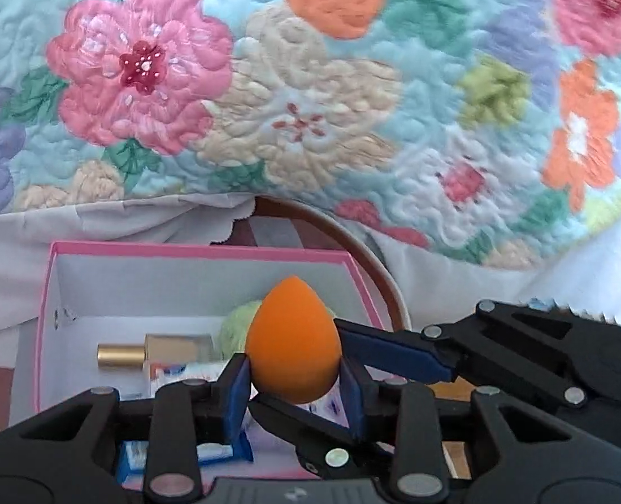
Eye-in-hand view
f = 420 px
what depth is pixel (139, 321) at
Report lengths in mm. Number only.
402
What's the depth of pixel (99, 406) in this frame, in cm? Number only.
8.1
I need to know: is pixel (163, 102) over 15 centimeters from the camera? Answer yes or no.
yes
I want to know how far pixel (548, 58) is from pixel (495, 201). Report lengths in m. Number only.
0.148
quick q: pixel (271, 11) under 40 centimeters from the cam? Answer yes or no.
yes
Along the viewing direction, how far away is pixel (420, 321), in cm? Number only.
49.4
